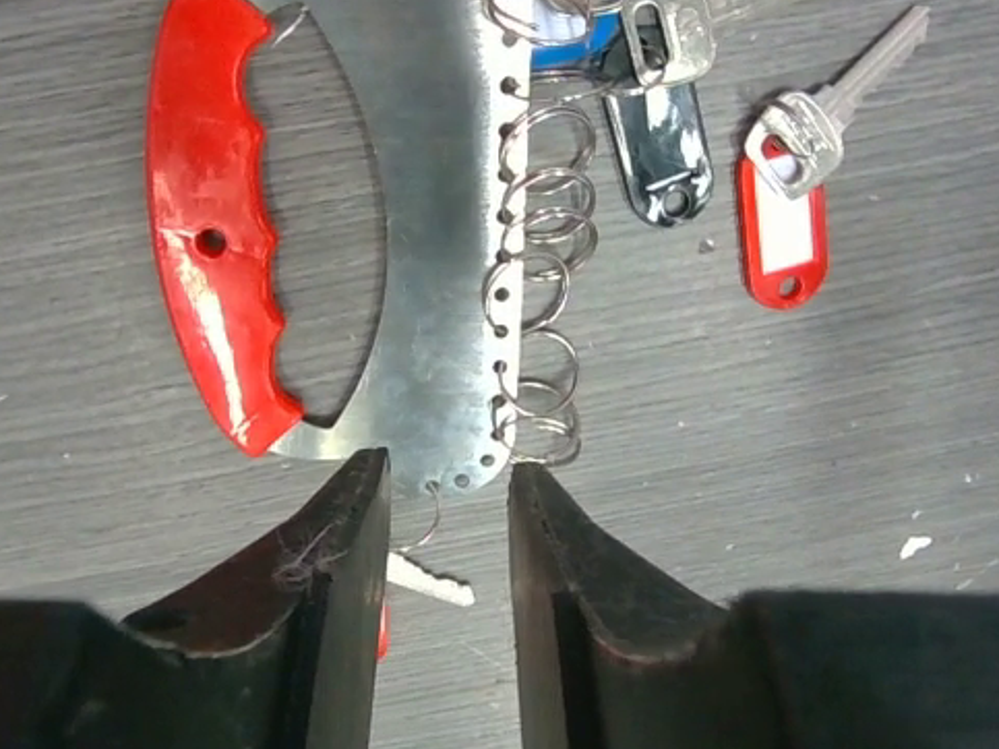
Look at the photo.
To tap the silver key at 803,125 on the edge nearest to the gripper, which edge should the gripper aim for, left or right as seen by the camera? Left
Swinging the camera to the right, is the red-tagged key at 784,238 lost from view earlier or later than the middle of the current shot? Later
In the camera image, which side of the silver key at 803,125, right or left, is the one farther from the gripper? Right
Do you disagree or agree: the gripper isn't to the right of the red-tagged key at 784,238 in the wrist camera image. Agree
